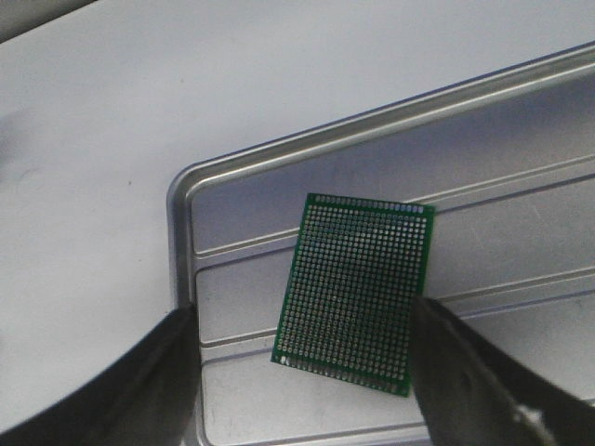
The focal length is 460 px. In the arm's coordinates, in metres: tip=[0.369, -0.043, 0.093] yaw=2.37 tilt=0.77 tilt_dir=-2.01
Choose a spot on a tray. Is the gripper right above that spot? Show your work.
Tray: at (495, 149)
Going straight down, the gripper lands at: (366, 355)
Error right in the picture ≈ 0.063 m
Error up in the picture ≈ 0.085 m
Picture right, in the arm's axes = (cos(yaw), sin(yaw)) = (cos(2.37), sin(2.37)) = (-0.717, 0.697)
Picture up, in the arm's axes = (-sin(yaw), cos(yaw)) = (-0.697, -0.717)
Move = error right × picture right + error up × picture up = 0.063 × (-0.717, 0.697) + 0.085 × (-0.697, -0.717) = (-0.104, -0.017) m
Goal = tip + move = (0.369, -0.043) + (-0.104, -0.017) = (0.265, -0.060) m
Distance to move = √((-0.104)² + (-0.017)²) = 0.105 m
Lined up (within 0.02 m)? 0.105 ≥ 0.02, so no
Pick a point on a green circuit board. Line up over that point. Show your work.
Green circuit board: at (360, 255)
Going straight down, the gripper lands at: (366, 355)
Error right in the picture ≈ 0.001 m
Error up in the picture ≈ 0.042 m
Picture right, in the arm's axes = (cos(yaw), sin(yaw)) = (cos(2.37), sin(2.37)) = (-0.717, 0.697)
Picture up, in the arm's axes = (-sin(yaw), cos(yaw)) = (-0.697, -0.717)
Move = error right × picture right + error up × picture up = 0.001 × (-0.717, 0.697) + 0.042 × (-0.697, -0.717) = (-0.030, -0.029) m
Goal = tip + move = (0.369, -0.043) + (-0.030, -0.029) = (0.339, -0.072) m
Distance to move = √((-0.030)² + (-0.029)²) = 0.042 m
Lined up to begin with (within 0.02 m)? 0.042 ≥ 0.02, so no
